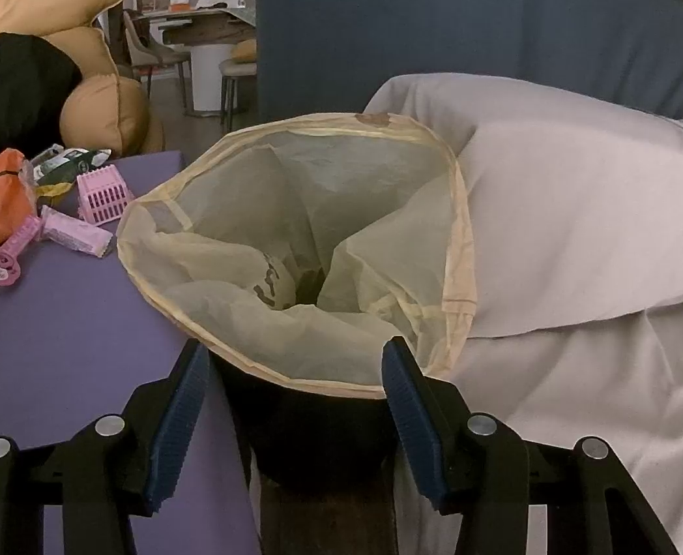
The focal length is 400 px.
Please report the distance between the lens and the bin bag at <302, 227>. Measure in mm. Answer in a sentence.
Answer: The z-distance from the camera to the bin bag at <302, 227> is 417 mm.
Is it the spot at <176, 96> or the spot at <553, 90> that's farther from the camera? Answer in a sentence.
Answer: Out of the spot at <176, 96> and the spot at <553, 90>, the one further from the camera is the spot at <176, 96>.
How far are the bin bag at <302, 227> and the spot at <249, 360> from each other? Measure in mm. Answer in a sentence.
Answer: Going straight from the bin bag at <302, 227> to the spot at <249, 360> covers 211 mm.
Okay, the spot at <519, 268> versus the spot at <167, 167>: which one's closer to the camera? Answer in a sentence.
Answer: Of the spot at <519, 268> and the spot at <167, 167>, the one in front from the camera's view is the spot at <519, 268>.
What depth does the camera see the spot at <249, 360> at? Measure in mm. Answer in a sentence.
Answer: The range from the camera to the spot at <249, 360> is 232 mm.
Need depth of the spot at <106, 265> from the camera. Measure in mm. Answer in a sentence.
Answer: Relative to the camera, the spot at <106, 265> sits at a depth of 294 mm.
